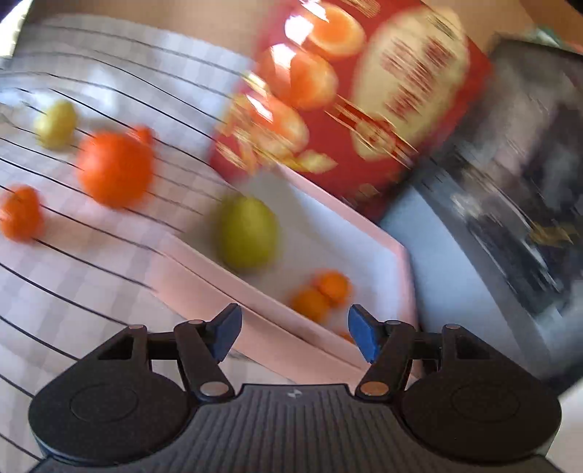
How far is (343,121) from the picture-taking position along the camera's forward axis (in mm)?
287

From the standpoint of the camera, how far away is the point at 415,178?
0.35 metres

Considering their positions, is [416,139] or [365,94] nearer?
[365,94]

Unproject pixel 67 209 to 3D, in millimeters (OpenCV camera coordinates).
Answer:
(-214, -35, 189)

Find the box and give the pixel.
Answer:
[204, 276]

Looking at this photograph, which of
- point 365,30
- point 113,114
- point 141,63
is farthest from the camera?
point 141,63

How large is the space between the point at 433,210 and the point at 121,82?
1.541 feet

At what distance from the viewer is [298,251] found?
31.0cm

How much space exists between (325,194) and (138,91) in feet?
0.97

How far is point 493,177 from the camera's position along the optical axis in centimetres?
31.1

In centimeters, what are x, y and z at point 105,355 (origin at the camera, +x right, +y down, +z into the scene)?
(-5.7, 3.3, 6.2)

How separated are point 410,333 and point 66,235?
255 mm

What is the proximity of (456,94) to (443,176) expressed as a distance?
14.8cm

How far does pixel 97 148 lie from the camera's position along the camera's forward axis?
0.18 m

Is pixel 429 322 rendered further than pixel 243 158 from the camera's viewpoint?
No

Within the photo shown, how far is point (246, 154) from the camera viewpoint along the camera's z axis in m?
0.33

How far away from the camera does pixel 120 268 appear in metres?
0.19

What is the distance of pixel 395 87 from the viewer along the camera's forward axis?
25.7cm
